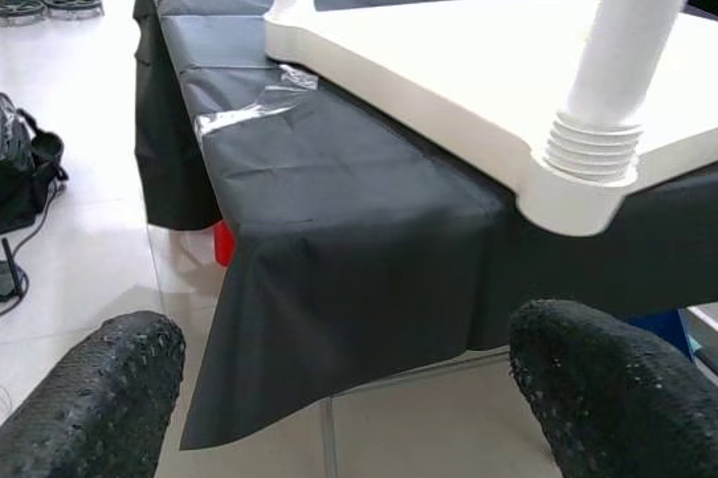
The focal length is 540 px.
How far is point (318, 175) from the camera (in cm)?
34.1
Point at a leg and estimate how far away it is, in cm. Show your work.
Pixel: (625, 64)
Opposite edges: (581, 52), (652, 76)
Size in pixels = √((652 − 581)² + (76 − 52)²) = 75 px
True size ≈ 3.5 cm
Depth = focal length × true size ÷ size in pixels = 540 × 3.5 ÷ 75 = 25.2 cm
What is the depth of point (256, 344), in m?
0.300
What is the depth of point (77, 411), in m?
0.067
